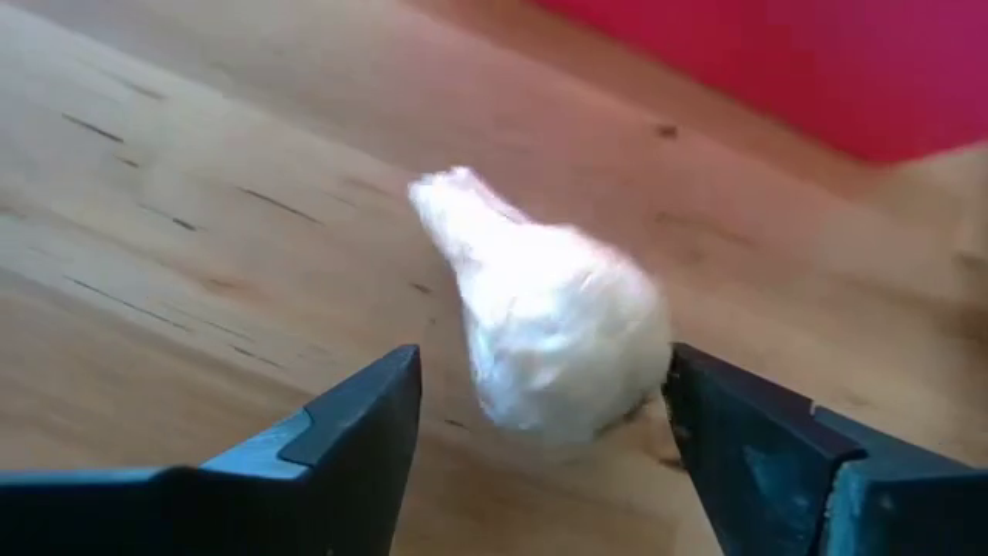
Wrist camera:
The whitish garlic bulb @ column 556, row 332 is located 2.1 centimeters from the end effector's fingertips.
